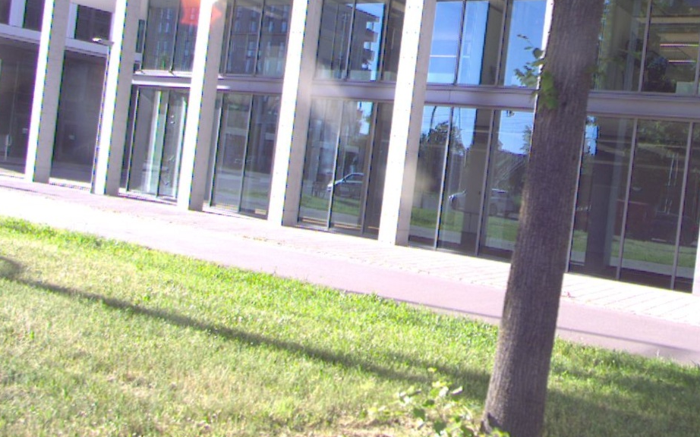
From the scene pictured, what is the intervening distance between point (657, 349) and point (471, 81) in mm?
11871

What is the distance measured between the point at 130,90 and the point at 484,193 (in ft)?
42.1

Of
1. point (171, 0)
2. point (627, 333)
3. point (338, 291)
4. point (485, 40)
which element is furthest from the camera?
point (171, 0)

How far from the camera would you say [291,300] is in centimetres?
931

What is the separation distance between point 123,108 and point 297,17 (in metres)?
7.98

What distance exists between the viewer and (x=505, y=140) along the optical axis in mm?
18323

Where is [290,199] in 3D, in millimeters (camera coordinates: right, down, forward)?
(-1461, -478, 20153)

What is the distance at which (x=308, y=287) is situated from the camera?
404 inches

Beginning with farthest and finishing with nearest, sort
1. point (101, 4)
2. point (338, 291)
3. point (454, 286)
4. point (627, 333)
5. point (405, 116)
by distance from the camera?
point (101, 4)
point (405, 116)
point (454, 286)
point (338, 291)
point (627, 333)

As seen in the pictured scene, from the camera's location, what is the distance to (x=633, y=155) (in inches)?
620

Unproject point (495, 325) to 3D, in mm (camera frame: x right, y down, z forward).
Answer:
(1781, 1259, 9041)

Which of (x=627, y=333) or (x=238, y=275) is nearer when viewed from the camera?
(x=627, y=333)

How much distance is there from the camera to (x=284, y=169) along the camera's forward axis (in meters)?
20.1

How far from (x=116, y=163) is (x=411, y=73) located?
11815 millimetres

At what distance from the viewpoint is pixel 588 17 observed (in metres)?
3.35

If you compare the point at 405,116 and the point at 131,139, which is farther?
the point at 131,139

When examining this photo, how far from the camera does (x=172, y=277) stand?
9832 mm

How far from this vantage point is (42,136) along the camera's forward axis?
2798cm

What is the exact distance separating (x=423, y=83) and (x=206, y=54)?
7522 mm

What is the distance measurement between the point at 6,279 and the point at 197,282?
1877mm

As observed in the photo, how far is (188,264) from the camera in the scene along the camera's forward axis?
463 inches

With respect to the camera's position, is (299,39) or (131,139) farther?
(131,139)

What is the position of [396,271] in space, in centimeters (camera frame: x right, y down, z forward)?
(86, 89, 1335)
